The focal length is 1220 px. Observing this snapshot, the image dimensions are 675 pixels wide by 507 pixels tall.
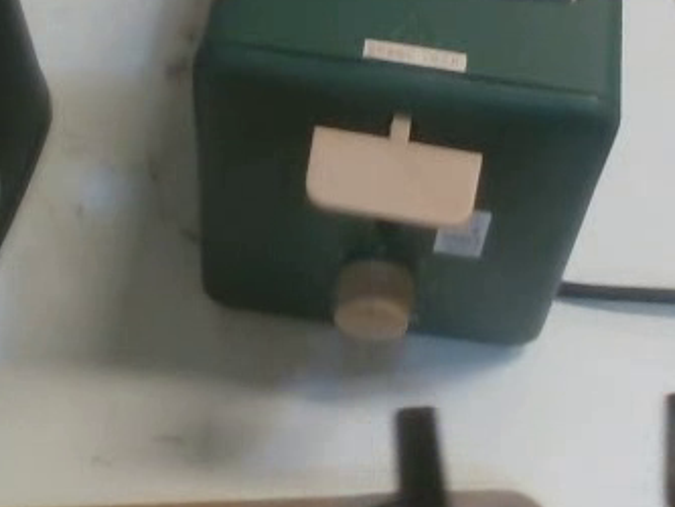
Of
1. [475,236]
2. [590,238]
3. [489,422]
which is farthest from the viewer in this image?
[590,238]

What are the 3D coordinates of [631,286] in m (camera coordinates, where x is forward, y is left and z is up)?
(0.501, -0.120, -0.014)

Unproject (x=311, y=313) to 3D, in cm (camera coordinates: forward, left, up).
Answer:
(47.3, 1.0, -2.3)

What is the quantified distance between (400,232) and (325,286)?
0.169ft

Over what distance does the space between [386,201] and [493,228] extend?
69mm

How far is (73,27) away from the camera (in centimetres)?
55.5

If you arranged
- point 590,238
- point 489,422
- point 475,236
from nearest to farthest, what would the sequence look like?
point 475,236
point 489,422
point 590,238

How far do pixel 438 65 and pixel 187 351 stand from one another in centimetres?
17.5

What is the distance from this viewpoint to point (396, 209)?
34.4cm

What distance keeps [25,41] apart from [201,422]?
16.5 centimetres

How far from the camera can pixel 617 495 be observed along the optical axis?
1.482 ft

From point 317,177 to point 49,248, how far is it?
0.600 feet

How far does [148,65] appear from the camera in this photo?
1.792ft

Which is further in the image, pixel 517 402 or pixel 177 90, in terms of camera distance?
pixel 177 90

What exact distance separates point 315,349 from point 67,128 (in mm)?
148

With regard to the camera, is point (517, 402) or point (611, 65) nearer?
point (611, 65)

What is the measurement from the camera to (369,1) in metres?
0.362

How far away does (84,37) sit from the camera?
55.2 centimetres

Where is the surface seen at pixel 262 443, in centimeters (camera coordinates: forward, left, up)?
(45.4, 2.8, -7.0)

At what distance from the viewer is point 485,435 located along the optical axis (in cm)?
46.2

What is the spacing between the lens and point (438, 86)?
0.351m

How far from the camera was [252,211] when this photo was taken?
414 millimetres

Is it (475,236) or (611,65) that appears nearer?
(611,65)
